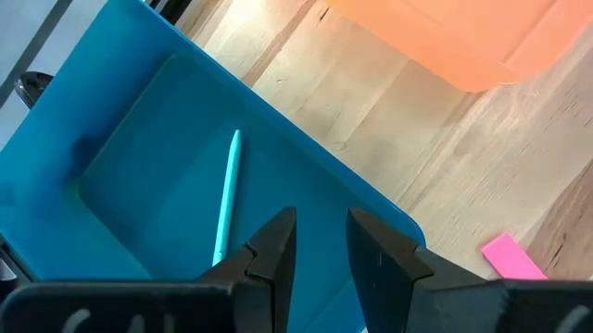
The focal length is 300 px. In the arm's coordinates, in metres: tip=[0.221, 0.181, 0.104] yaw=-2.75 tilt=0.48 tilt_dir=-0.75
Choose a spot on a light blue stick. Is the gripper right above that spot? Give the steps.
Light blue stick: at (235, 143)
Spot straight below the gripper: (346, 208)
Offset right in the image: about -0.085 m
Offset up in the image: about 0.050 m
Image right, in the arm's axes = (cos(yaw), sin(yaw)) = (cos(-2.75), sin(-2.75)) = (-0.924, -0.382)
Image up, in the arm's axes = (-sin(yaw), cos(yaw)) = (0.382, -0.924)
Move = offset right * image right + offset up * image up = -0.085 * (-0.924, -0.382) + 0.050 * (0.382, -0.924) = (0.098, -0.014) m
Target = tip + move = (0.221, 0.181) + (0.098, -0.014) = (0.319, 0.167) m
Distance to move = sqrt(0.098^2 + (-0.014)^2) = 0.099 m
Lined up (within 0.02 m)? 0.099 >= 0.02, so no
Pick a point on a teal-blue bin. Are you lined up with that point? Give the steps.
Teal-blue bin: at (114, 153)
Spot straight below the gripper: (346, 208)
Offset right in the image: about -0.205 m
Offset up in the image: about 0.048 m
Image right, in the arm's axes = (cos(yaw), sin(yaw)) = (cos(-2.75), sin(-2.75)) = (-0.924, -0.382)
Image up, in the arm's axes = (-sin(yaw), cos(yaw)) = (0.382, -0.924)
Move = offset right * image right + offset up * image up = -0.205 * (-0.924, -0.382) + 0.048 * (0.382, -0.924) = (0.208, 0.034) m
Target = tip + move = (0.221, 0.181) + (0.208, 0.034) = (0.429, 0.215) m
Distance to move = sqrt(0.208^2 + 0.034^2) = 0.211 m
Lined up (within 0.02 m)? 0.211 >= 0.02, so no
